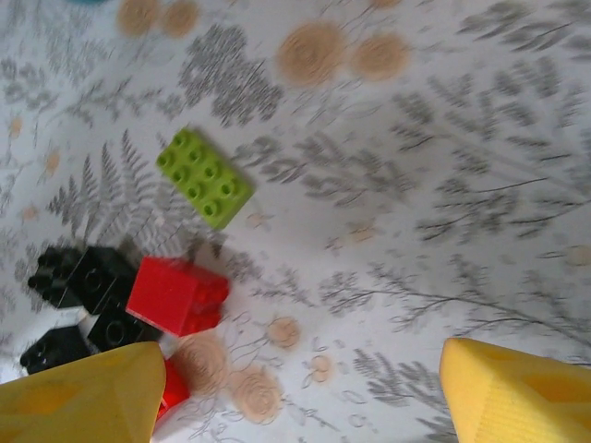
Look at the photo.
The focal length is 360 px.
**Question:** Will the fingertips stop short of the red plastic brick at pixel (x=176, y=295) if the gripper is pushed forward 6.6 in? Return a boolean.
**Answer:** False

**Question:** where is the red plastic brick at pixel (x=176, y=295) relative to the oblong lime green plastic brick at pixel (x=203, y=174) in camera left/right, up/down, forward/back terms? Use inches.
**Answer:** 0.3 in to the left, 2.6 in down, 1.0 in back.

